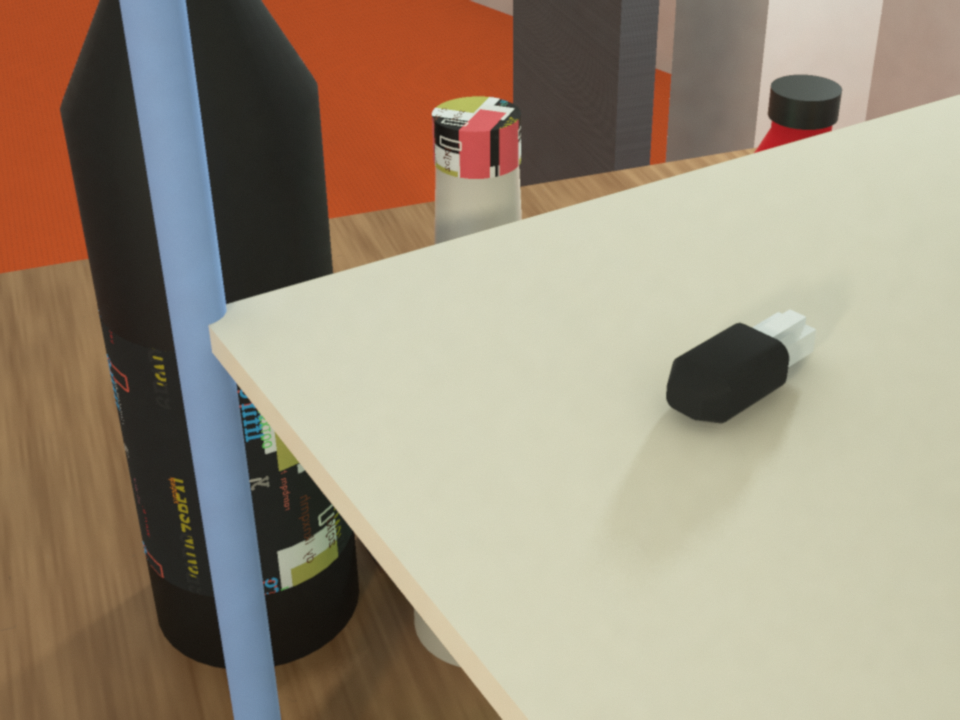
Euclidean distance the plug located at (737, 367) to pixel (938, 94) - 2.82 m
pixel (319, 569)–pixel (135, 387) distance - 0.11 m
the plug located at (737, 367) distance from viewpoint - 0.32 m
